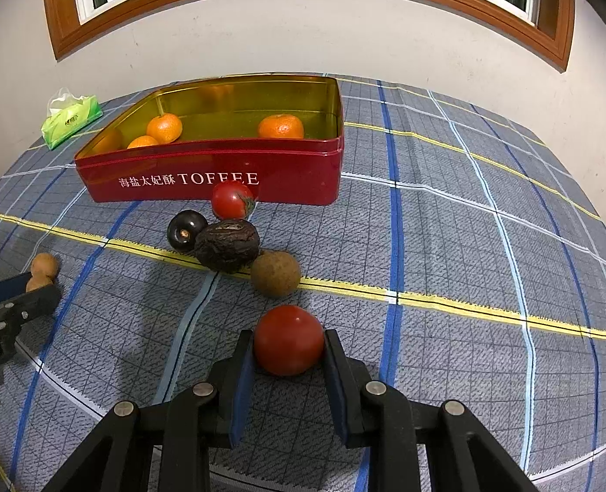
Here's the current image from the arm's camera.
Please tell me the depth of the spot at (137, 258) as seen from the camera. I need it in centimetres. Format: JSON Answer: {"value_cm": 15.7}
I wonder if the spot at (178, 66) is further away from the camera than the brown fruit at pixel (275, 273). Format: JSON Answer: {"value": true}
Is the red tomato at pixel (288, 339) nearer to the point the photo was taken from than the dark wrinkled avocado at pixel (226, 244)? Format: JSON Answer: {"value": true}
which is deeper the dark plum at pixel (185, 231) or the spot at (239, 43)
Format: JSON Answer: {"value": "spot at (239, 43)"}
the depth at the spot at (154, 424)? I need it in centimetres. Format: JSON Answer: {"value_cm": 5.7}
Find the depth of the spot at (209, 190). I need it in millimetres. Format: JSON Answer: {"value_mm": 188}
